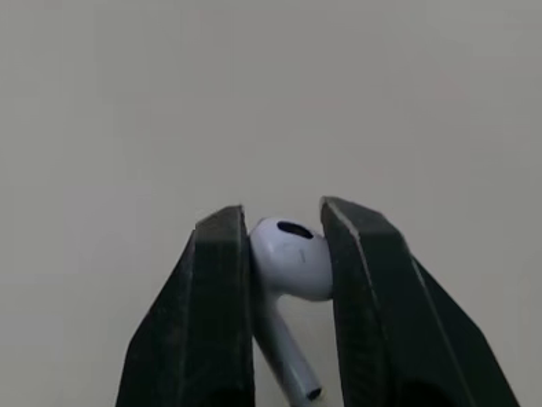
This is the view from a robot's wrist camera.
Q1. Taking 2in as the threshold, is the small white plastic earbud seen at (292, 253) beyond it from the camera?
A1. yes

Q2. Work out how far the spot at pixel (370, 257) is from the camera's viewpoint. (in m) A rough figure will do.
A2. I'd estimate 0.08m.

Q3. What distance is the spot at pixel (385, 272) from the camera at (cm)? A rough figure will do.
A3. 7cm from the camera.

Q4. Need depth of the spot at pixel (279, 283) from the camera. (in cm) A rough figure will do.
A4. Around 9cm.

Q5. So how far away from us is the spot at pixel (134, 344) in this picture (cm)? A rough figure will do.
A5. About 7cm.

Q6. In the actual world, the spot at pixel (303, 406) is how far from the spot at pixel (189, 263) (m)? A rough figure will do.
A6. I'd say 0.03m.

